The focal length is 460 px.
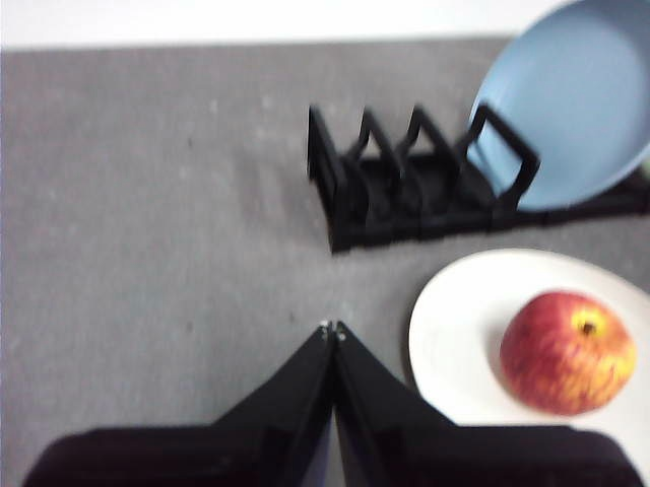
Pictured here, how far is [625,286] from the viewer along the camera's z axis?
0.36m

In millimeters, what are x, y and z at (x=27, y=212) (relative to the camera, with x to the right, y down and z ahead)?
(-268, -28, 408)

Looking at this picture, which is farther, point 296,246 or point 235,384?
point 296,246

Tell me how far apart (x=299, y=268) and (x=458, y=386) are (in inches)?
6.00

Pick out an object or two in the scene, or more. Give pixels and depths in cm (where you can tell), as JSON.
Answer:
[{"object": "plate", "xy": [456, 324], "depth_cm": 34.3}, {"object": "apple", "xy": [566, 353], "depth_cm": 26.1}, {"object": "rack", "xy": [386, 193]}]

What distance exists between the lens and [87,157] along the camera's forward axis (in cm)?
46.8

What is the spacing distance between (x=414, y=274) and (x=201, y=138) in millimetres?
283

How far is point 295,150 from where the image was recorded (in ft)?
1.65

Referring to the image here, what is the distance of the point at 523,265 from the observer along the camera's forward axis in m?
0.37

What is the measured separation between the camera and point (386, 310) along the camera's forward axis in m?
0.35

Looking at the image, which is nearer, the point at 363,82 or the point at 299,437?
the point at 299,437

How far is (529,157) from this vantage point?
38.9cm

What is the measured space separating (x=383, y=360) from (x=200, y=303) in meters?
0.14

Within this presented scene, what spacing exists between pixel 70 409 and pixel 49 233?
171 mm

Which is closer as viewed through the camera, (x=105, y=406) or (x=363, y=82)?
(x=105, y=406)

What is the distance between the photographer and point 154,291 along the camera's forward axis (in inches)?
13.94

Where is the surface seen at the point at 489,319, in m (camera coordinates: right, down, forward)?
(0.118, 0.057, 0.350)

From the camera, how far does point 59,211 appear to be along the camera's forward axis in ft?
1.35
